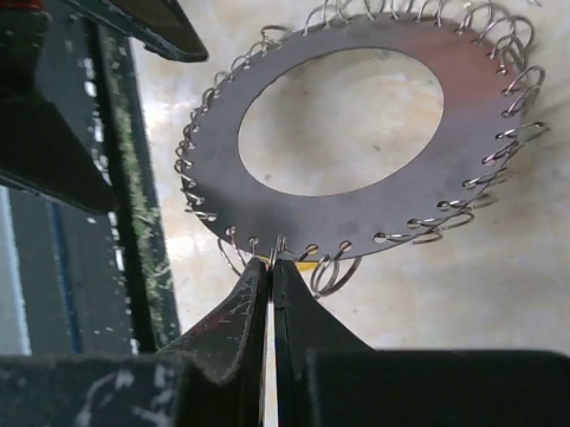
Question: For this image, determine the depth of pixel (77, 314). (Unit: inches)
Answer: approx. 13.5 inches

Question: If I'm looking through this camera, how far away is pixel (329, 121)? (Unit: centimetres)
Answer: approx. 23.9 centimetres

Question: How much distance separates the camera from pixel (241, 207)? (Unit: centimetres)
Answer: approx. 17.5 centimetres

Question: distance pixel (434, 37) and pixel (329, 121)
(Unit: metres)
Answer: approx. 0.065 metres

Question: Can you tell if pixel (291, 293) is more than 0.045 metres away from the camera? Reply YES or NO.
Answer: YES

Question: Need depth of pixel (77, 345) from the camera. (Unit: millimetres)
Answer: approx. 342 millimetres

